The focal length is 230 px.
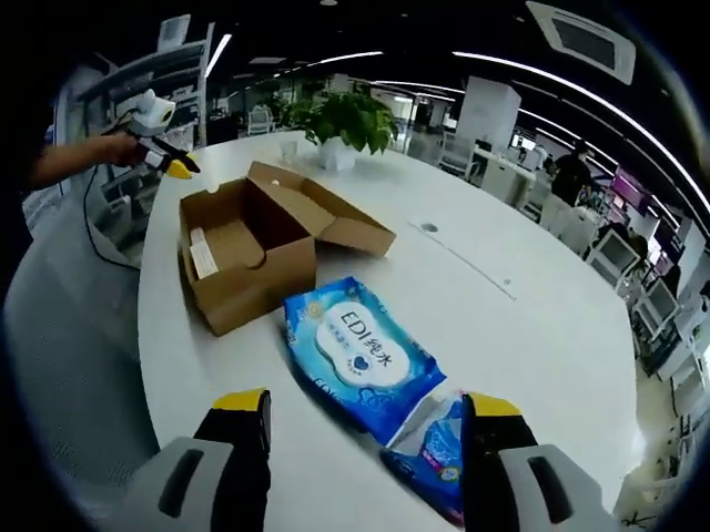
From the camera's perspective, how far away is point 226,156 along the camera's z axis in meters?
0.881

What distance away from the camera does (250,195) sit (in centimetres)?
40.9

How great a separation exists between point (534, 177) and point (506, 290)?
3119 millimetres

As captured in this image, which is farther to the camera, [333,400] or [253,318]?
[253,318]

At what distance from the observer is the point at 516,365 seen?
0.271 m

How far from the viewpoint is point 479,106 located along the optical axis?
363.5 cm

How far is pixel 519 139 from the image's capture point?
4.137m

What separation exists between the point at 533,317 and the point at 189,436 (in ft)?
1.749

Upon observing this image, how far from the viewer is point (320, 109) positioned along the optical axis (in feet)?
1.821

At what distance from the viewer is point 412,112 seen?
480.4cm

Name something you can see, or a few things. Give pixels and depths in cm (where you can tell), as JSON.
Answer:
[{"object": "bench", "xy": [533, 333], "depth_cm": 32.0}, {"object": "open shoe box", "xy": [250, 261]}]

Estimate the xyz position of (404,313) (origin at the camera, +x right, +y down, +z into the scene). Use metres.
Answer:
(0.054, 0.039, 0.320)

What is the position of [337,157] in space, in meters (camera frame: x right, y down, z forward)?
(-0.092, -0.431, 0.710)

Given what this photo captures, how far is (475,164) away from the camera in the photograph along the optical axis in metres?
2.777

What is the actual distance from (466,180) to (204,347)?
3490 millimetres

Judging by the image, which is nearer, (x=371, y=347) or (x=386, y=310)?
(x=371, y=347)

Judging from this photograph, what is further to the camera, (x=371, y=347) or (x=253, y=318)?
(x=253, y=318)

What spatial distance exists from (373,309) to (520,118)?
675.6 centimetres
